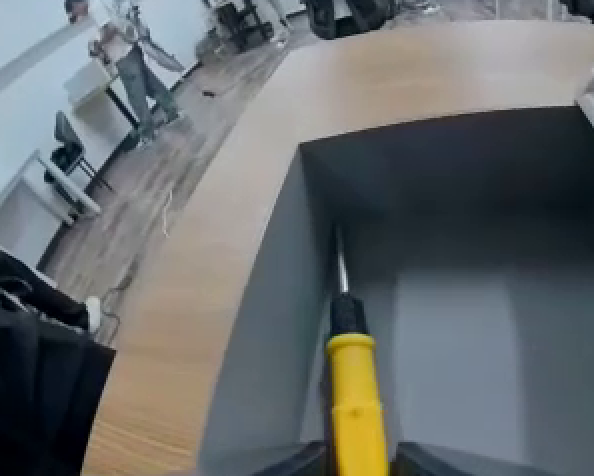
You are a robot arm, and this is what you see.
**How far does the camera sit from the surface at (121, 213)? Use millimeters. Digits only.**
2280

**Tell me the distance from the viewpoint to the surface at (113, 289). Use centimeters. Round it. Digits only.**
169

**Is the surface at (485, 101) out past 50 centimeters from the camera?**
No

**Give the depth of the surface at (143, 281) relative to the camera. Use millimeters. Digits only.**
1603

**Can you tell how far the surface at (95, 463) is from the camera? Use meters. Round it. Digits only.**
0.15

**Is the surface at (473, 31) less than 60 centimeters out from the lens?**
Yes

